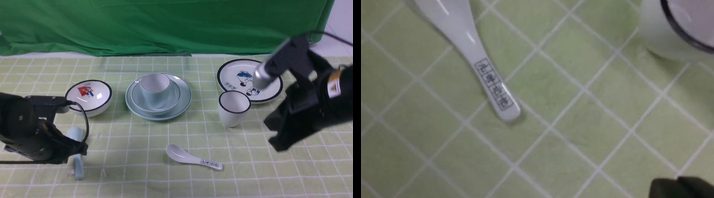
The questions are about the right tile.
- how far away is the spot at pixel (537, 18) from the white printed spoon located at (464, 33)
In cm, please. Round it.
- 6 centimetres
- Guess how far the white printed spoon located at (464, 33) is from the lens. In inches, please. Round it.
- 12 inches
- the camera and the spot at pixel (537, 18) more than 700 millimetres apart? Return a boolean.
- false
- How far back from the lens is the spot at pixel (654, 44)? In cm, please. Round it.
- 30 centimetres
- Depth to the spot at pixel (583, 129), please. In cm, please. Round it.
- 31 centimetres
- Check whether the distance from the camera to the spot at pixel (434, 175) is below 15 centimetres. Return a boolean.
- false
